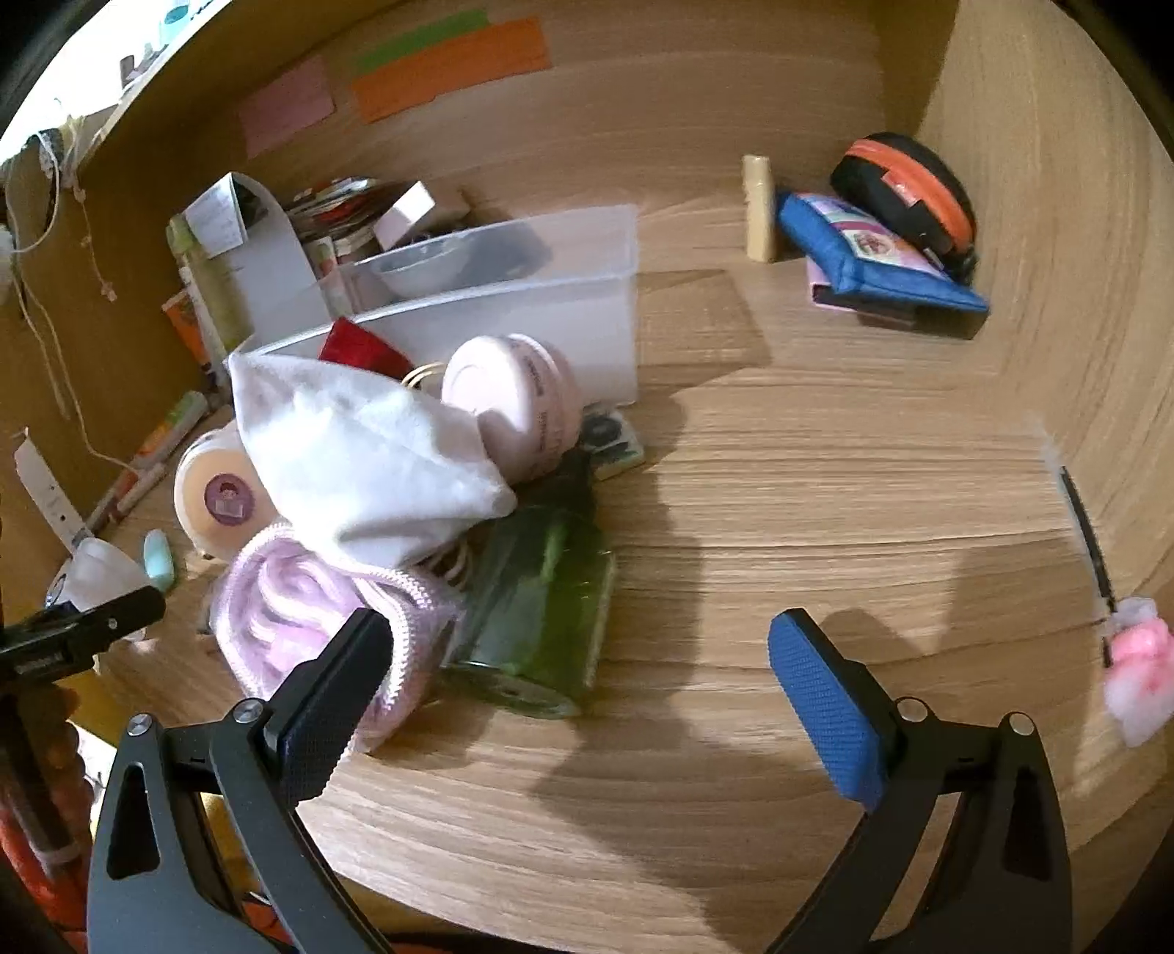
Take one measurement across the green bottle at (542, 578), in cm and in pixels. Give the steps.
True size: about 4.0 cm
Endpoints: (479, 557), (609, 601)
Size in pixels = sqrt((609 - 479)^2 + (601 - 557)^2) = 137 px
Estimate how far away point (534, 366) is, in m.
0.159
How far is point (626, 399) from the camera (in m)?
0.223
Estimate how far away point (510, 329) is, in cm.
19.7
